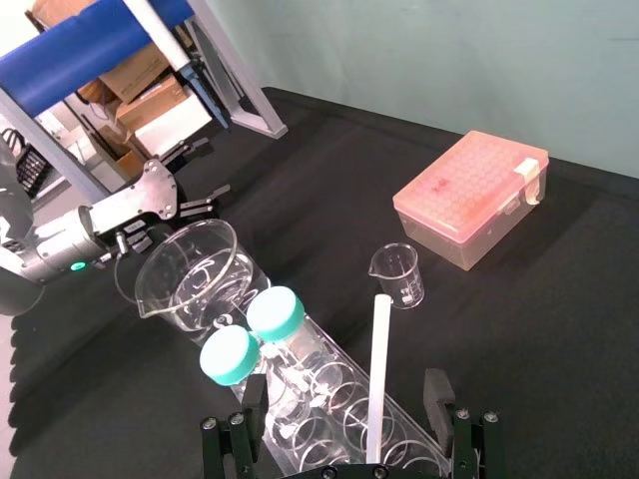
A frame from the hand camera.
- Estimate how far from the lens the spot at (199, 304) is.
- Around 11.6 in
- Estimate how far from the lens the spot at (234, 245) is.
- Around 12.0 in
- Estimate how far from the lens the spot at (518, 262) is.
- Around 13.3 in
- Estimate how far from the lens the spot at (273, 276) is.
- Around 17.5 in
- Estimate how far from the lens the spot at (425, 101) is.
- Around 35.9 in
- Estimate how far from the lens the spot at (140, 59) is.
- Around 63.3 in
